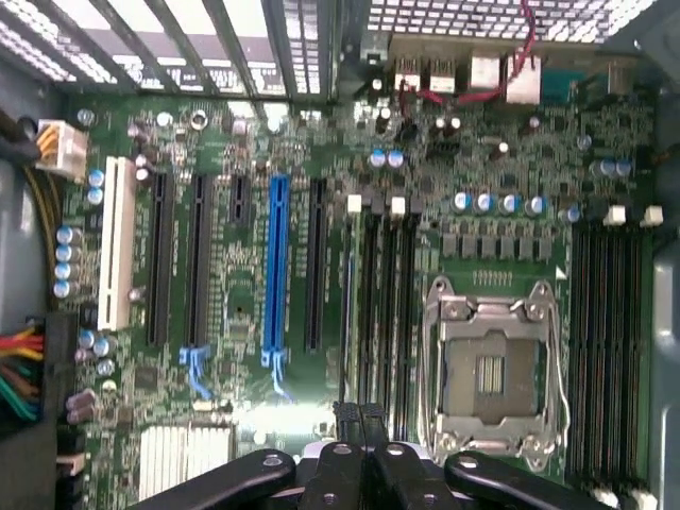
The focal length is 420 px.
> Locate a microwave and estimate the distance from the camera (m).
I don't see the microwave anywhere in the frame.
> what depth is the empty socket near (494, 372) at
Looks like 0.223 metres.
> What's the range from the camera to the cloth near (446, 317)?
I can't tell, because I don't see any cloth.
